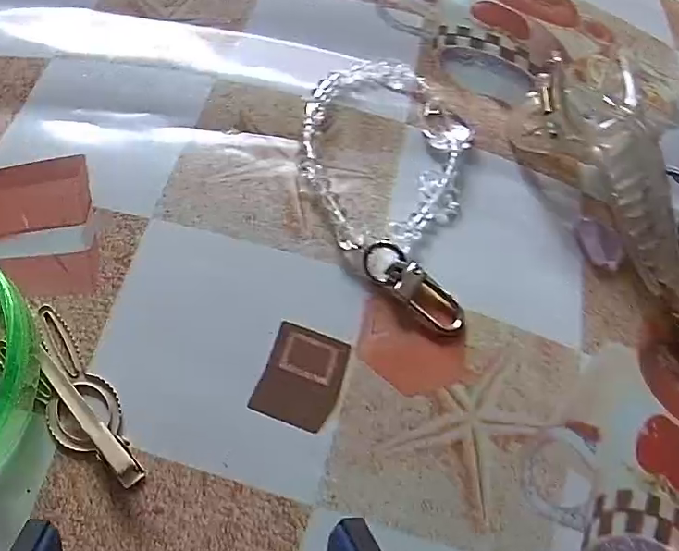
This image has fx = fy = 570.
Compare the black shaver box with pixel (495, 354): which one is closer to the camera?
Not found.
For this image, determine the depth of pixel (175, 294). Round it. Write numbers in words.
Fifteen centimetres.
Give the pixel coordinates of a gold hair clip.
(88, 410)
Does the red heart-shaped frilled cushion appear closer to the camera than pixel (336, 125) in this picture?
Not in this picture.
